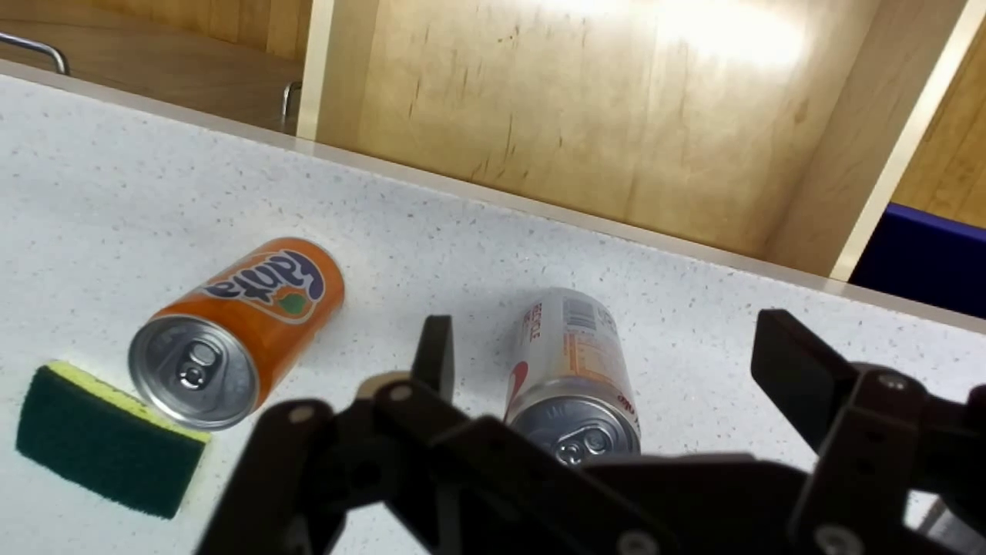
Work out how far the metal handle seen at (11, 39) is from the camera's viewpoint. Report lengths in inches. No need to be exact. 16 inches.
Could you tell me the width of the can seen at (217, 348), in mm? 54 millimeters.
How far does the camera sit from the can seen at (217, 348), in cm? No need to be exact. 22 centimeters.
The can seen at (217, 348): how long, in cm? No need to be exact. 11 centimeters.
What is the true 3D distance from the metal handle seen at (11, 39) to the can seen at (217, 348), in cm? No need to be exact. 36 centimeters.
